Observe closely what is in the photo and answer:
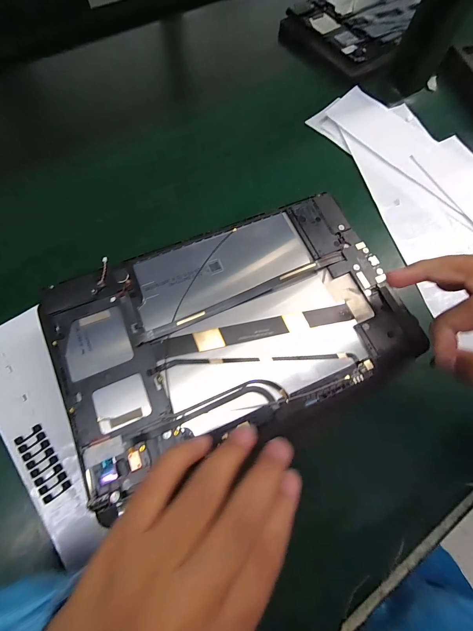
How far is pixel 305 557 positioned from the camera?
0.689 feet

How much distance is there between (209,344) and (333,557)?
18.7 centimetres

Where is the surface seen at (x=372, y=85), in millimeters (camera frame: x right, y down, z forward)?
(180, -305, 368)

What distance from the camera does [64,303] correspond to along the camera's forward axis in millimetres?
194

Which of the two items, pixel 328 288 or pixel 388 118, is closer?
pixel 328 288

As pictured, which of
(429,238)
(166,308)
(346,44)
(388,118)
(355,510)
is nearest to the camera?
(166,308)

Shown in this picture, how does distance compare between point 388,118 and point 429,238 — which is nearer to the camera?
point 429,238

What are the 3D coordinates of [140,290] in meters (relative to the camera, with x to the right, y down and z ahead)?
(-0.070, -0.019, 0.204)

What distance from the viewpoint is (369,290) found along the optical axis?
0.684ft

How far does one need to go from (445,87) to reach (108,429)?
0.56 m

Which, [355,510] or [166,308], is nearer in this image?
[166,308]

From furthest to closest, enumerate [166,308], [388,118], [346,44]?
[346,44] → [388,118] → [166,308]

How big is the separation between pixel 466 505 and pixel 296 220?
25.9 centimetres

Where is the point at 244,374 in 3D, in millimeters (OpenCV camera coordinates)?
(5, 39, 187)

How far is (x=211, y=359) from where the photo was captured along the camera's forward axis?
189 mm

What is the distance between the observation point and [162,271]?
0.690 ft

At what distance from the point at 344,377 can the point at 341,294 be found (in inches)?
2.45

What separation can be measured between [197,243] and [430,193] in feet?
0.90

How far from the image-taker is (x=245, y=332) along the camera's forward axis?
19.7cm

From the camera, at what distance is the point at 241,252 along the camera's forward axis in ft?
0.72

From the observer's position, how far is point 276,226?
226 mm

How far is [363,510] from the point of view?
220mm

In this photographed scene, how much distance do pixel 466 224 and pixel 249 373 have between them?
295 millimetres
